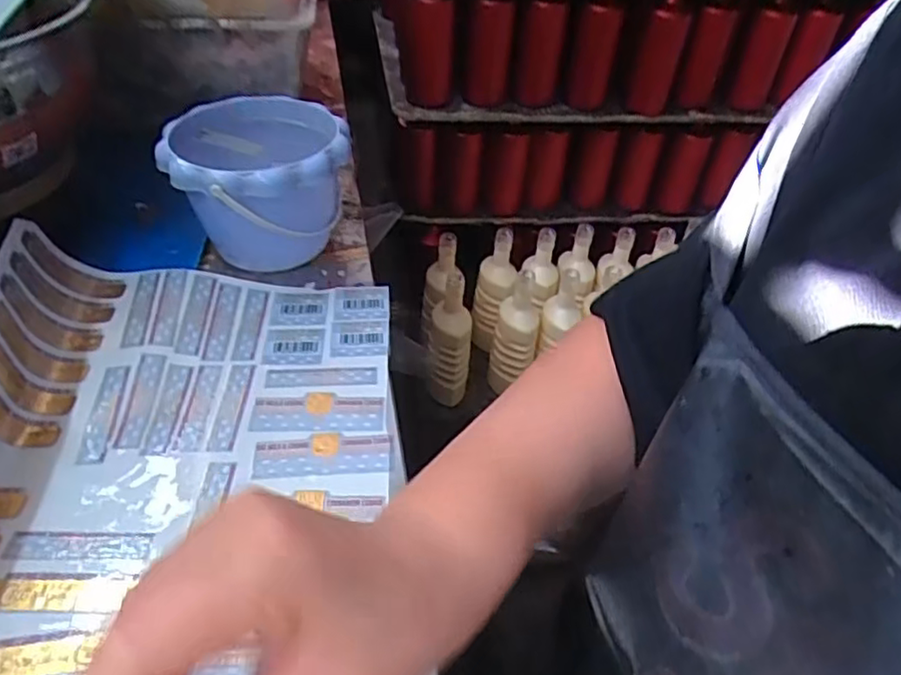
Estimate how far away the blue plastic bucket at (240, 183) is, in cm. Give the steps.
Edges: (154, 156), (350, 156)
Actual size ≈ 17.7 cm
Apparent size = 350 - 154 = 196 px
Focal length ≈ 640 px
Depth = focal length * actual size / apparent size = 640 * 17.7 / 196 = 57.8 cm
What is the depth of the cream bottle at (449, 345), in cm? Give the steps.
Edges: (454, 268), (444, 406)
Actual size ≈ 25.9 cm
Apparent size = sqrt((454 - 444)^2 + (406 - 268)^2) = 138 px
Depth = focal length * actual size / apparent size = 640 * 25.9 / 138 = 120.1 cm
